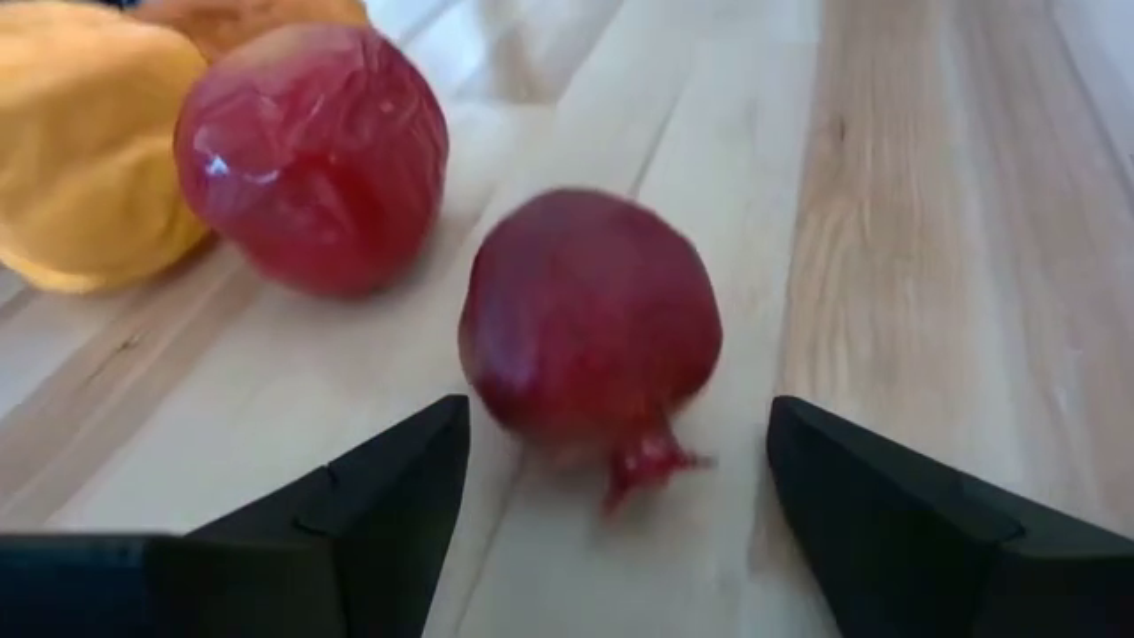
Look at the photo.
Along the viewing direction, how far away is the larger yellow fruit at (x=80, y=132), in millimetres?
139 millimetres
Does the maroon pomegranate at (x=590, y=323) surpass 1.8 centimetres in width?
yes
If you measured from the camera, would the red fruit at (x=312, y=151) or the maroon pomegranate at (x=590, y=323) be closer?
the maroon pomegranate
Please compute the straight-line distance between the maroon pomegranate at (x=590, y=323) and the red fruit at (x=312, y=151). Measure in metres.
0.076 metres
